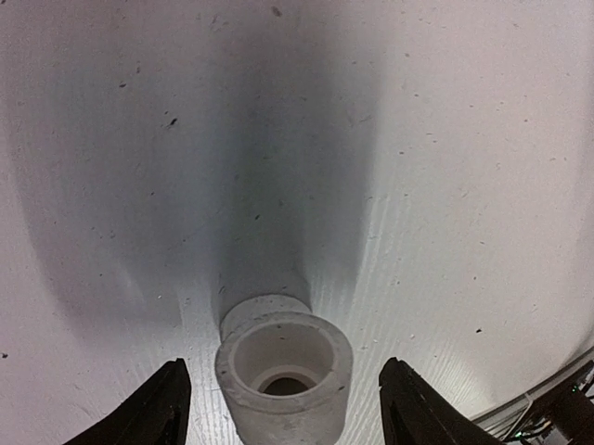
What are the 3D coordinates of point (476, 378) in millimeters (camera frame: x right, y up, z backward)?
(144, -125, -192)

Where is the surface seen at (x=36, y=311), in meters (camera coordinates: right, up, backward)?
(-0.101, -0.038, -0.095)

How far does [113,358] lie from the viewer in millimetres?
111

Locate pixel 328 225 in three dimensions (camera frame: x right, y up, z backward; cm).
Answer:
(1.3, -0.3, -10.8)

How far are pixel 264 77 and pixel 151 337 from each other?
4.05 inches

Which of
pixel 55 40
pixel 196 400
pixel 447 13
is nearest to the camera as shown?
pixel 55 40

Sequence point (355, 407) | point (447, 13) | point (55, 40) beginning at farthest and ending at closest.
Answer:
point (355, 407) > point (447, 13) > point (55, 40)

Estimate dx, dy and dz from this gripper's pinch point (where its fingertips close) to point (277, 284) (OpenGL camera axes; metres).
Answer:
(-0.005, 0.028, -0.019)

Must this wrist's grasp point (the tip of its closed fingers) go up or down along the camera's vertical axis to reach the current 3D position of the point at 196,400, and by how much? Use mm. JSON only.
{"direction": "down", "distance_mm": 37}

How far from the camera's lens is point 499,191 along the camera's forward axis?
12.1cm

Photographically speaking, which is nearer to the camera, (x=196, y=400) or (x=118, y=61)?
(x=118, y=61)

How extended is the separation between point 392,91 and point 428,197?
0.043 metres

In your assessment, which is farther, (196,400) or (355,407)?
(355,407)

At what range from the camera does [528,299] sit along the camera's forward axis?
0.548 feet

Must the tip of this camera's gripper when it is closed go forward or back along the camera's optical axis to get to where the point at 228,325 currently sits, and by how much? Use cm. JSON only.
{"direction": "forward", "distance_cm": 1.8}

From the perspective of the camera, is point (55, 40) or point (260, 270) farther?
point (260, 270)

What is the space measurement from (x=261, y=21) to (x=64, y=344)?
14.2 cm

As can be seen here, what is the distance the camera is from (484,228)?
12.7cm

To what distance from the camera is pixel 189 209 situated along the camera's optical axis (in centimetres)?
9.5

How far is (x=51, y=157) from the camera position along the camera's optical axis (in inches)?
3.05

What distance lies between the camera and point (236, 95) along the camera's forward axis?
0.085 meters

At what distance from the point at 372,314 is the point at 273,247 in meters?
0.058

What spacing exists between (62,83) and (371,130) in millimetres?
98

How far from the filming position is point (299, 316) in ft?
0.272

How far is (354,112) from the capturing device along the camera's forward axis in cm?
9.4

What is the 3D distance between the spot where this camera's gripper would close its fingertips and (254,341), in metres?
0.025

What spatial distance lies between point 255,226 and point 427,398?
0.239 feet
